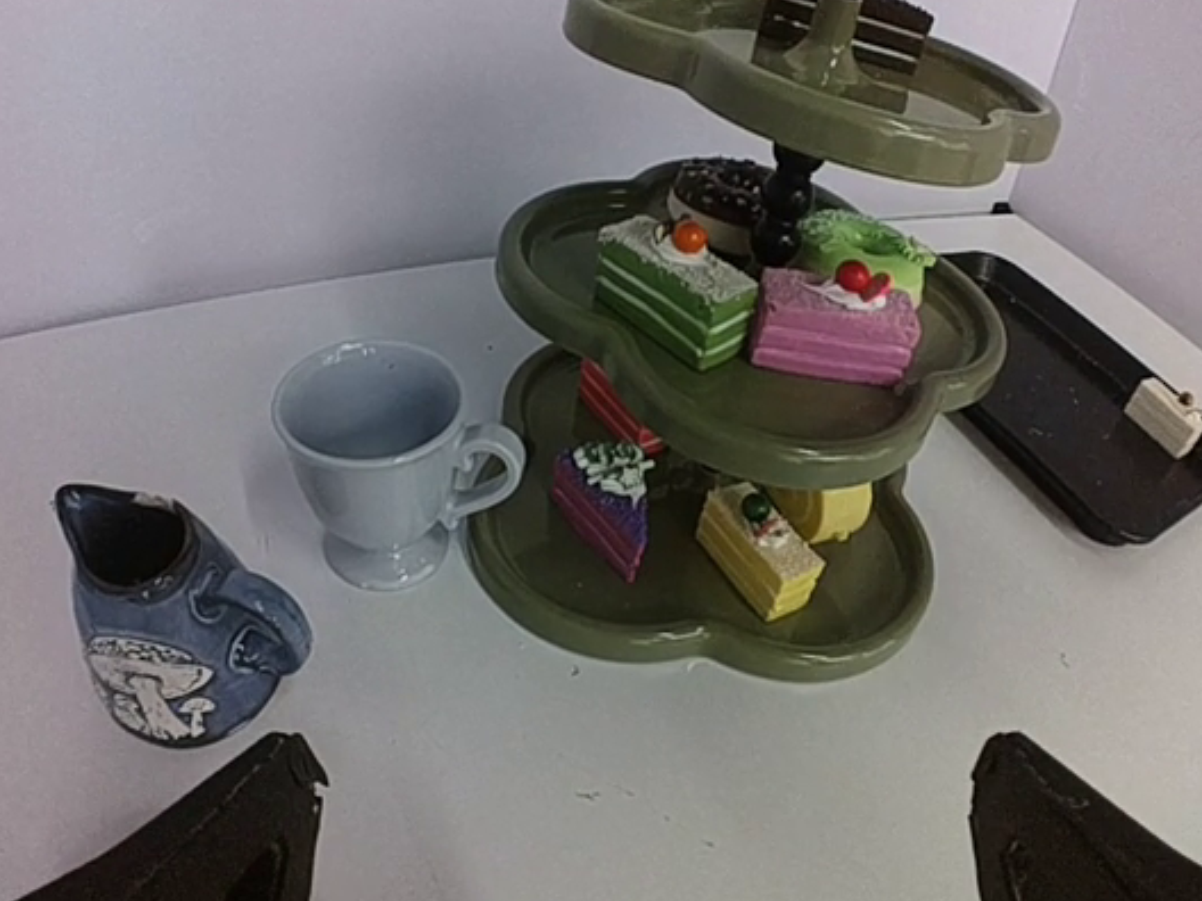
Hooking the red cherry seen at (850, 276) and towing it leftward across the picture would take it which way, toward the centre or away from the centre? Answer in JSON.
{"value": "toward the centre"}
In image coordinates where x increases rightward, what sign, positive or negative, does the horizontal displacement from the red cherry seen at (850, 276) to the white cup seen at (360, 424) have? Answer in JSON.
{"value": "negative"}
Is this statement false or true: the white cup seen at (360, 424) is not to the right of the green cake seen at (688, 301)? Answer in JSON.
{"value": "true"}
